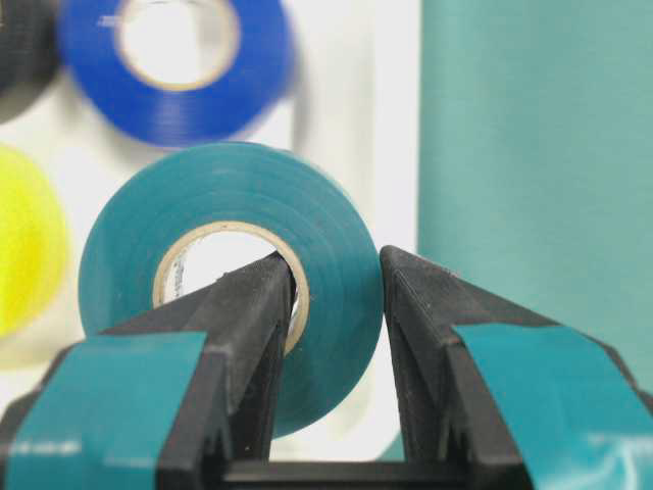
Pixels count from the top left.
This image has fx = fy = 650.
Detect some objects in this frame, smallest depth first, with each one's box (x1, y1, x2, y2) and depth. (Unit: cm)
- blue tape roll: [59, 0, 295, 147], 20.9 cm
- yellow tape roll: [0, 146, 68, 337], 21.5 cm

